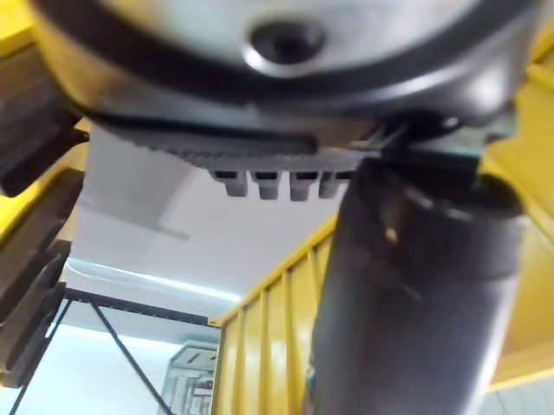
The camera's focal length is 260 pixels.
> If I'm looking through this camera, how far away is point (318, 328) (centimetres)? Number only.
7
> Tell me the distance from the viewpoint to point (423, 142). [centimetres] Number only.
5
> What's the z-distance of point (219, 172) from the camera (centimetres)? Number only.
9
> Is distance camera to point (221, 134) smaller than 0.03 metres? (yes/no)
no
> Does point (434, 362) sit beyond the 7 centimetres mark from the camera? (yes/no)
no
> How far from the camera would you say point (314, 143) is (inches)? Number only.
2
